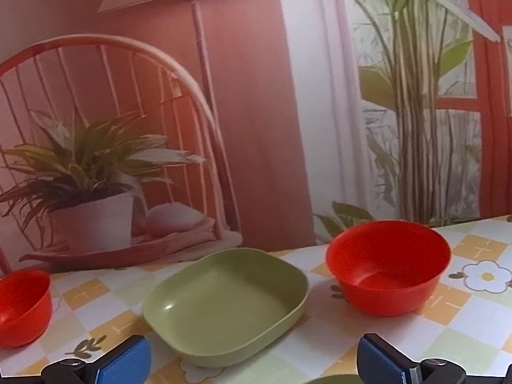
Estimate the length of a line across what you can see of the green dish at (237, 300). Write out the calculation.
Actual size ≈ 14.3 cm
Opposite edges: (168, 344), (289, 264)
Size in pixels = sqrt((289 - 168)^2 + (344 - 264)^2) = 145 px
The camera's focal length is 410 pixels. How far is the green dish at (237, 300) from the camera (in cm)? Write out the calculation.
Distance = focal length * actual size / size in pixels = 410 * 14.3 / 145 = 40.4 cm
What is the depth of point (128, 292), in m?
0.471
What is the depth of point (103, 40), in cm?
44.3
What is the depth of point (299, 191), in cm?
59.3
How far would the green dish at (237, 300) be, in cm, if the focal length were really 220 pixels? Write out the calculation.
Distance = focal length * actual size / size in pixels = 220 * 14.3 / 145 = 21.7 cm
